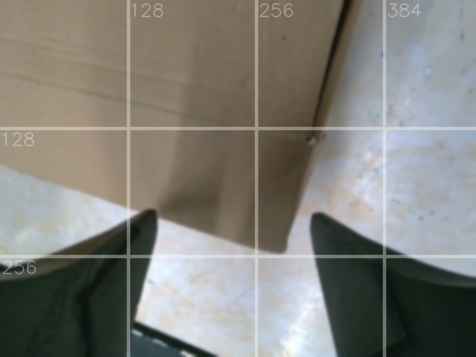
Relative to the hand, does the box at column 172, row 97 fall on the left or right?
left
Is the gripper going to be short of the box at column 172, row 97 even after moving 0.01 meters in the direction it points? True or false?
true
